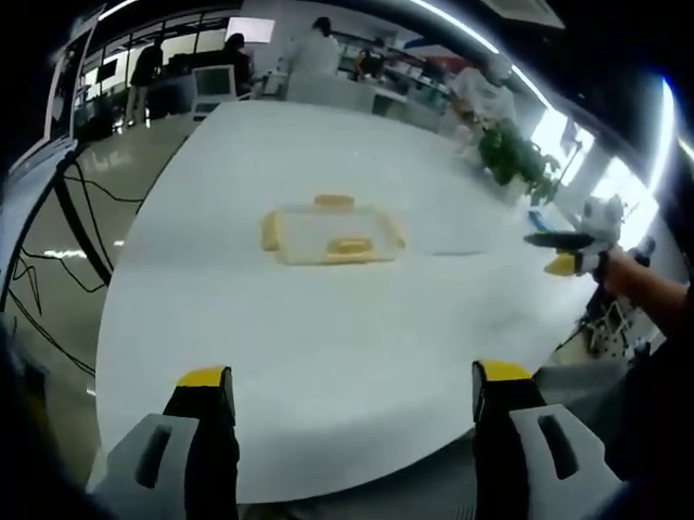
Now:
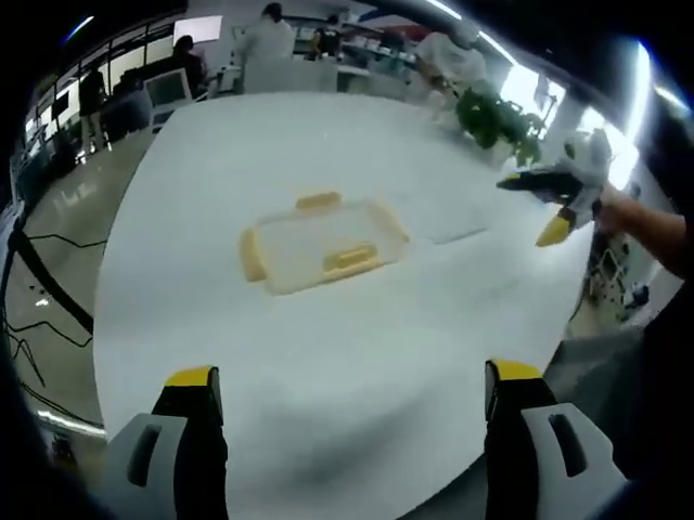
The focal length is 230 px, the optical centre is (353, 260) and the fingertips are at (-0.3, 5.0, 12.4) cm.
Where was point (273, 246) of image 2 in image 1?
[290, 227]
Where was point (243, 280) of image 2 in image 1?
[259, 248]
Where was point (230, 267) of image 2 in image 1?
[249, 236]
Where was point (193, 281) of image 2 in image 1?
[217, 241]
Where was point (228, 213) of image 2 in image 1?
[256, 197]
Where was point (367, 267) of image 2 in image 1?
[364, 258]
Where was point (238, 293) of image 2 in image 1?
[252, 258]
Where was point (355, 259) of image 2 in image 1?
[354, 248]
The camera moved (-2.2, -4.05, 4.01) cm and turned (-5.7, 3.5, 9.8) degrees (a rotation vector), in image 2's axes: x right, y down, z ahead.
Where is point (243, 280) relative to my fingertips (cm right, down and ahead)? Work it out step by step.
In image 1: (259, 248)
Lens distortion: small
Corrected for the turn = (259, 248) rotated by (5.7, -3.5, -9.8) degrees = (239, 242)
Shift in y = 242 − 280 = -38 px
Pixels from centre = 242 − 260 = -18 px
Depth = (focal length × move down − pixels from centre × move ahead) / shift = (230 × (-4.05) − (-18) × 4.01) / (-38) = (-931.5 − (-72.18)) / (-38) = -859.32 / (-38) = 22.6 cm
Right of the camera ≈ -11.8 cm
Down from the camera ≈ 2.1 cm
Offset = (right, down, depth) − fingertips = (-11.8, 2.1, 22.6) − (-0.3, 5.0, 12.4) = (-11.5, -2.9, 10.2) cm
Is that point where the fingertips would close? no
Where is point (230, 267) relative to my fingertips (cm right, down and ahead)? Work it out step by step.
In image 1: (249, 236)
Lens distortion: small
Corrected for the turn = (249, 236) rotated by (5.7, -3.5, -9.8) degrees = (226, 232)
Shift in y = 232 − 267 = -35 px
Pixels from centre = 232 − 260 = -28 px
Depth = (focal length × move down − pixels from centre × move ahead) / shift = (230 × (-4.05) − (-28) × 4.01) / (-35) = (-931.5 − (-112.28)) / (-35) = -819.22 / (-35) = 23.4 cm
Right of the camera ≈ -13.9 cm
Down from the camera ≈ 0.7 cm
Offset = (right, down, depth) − fingertips = (-13.9, 0.7, 23.4) − (-0.3, 5.0, 12.4) = (-13.6, -4.3, 11.0) cm
Is that point where the fingertips would close? no
